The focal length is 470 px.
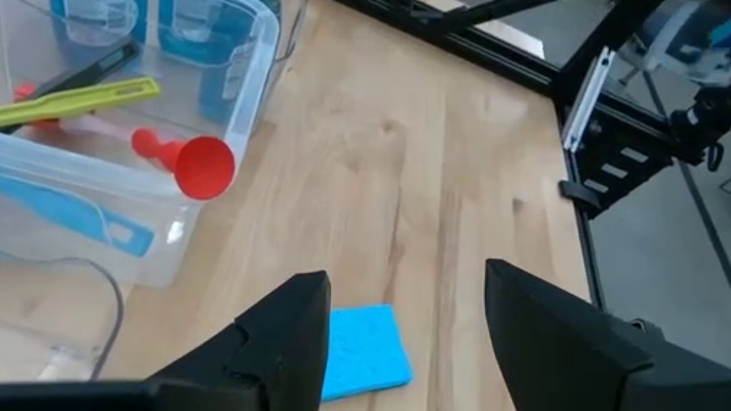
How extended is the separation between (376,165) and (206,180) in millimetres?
294

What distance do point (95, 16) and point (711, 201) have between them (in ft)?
9.993

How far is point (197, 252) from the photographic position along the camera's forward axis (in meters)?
0.362

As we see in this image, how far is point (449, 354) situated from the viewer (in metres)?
0.394

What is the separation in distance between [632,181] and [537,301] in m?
0.849

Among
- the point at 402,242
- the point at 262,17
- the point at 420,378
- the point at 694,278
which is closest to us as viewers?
the point at 262,17

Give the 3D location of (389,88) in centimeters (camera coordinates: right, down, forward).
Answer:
(3.0, -14.8, 58.5)

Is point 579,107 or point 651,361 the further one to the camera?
point 579,107

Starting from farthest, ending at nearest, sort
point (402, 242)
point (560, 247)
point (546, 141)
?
point (546, 141) > point (560, 247) > point (402, 242)

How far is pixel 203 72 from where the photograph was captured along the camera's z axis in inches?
15.48

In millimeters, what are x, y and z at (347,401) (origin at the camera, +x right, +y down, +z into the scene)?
(-13, 142, 339)

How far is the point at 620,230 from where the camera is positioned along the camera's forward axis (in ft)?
6.835

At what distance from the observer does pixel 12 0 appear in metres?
0.339

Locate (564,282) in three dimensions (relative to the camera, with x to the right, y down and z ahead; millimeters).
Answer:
(212, 82, 498)

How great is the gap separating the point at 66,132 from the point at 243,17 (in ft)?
0.562

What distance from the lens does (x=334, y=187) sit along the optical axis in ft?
1.493

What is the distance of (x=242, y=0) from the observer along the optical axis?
32.7 centimetres

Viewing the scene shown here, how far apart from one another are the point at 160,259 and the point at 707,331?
2231 millimetres

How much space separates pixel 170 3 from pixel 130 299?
218 millimetres

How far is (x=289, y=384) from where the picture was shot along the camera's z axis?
0.237 ft

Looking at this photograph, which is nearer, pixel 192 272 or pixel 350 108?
pixel 192 272

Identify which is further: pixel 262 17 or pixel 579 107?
pixel 579 107

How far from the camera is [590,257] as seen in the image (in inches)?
21.20
